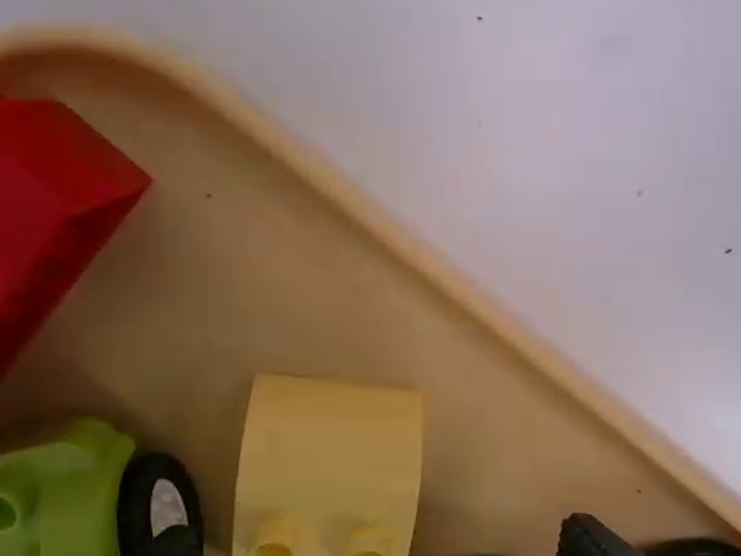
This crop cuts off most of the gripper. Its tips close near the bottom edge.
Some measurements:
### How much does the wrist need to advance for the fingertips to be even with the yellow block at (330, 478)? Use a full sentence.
Depth-wise, along the approach, the yellow block at (330, 478) lies in front of the fingers by 1.3 cm.

